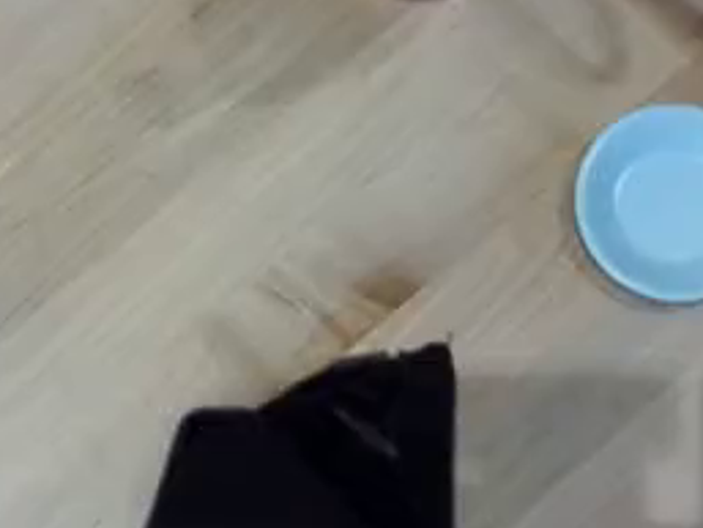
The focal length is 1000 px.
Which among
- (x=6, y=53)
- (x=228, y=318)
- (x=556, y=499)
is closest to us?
(x=556, y=499)

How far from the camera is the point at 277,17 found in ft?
1.367

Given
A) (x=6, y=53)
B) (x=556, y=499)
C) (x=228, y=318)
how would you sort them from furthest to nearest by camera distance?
1. (x=6, y=53)
2. (x=228, y=318)
3. (x=556, y=499)

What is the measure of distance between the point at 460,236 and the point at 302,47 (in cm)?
10.2

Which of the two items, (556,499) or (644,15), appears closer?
(556,499)

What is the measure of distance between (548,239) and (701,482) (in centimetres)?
11.1

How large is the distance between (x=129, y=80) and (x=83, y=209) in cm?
5.6

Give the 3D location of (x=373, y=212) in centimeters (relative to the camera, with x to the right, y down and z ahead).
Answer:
(0.9, -2.1, 39.7)

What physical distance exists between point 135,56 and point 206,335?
0.388 feet

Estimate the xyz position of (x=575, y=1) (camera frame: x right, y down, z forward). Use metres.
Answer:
(0.093, -0.109, 0.409)

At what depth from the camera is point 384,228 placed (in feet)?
1.297

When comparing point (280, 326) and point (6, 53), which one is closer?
point (280, 326)

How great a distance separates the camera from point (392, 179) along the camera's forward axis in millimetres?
399

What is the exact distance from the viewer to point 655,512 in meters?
0.365

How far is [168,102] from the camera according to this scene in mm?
413

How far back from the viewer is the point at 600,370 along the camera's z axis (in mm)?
378

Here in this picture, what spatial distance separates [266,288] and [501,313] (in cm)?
9.2

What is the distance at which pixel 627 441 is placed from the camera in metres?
0.371

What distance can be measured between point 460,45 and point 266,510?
0.316m

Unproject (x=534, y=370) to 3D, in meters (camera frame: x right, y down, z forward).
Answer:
(0.071, 0.041, 0.380)

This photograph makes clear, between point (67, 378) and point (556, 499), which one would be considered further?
point (67, 378)

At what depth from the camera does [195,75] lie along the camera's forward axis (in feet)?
1.359

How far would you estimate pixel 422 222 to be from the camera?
395 mm
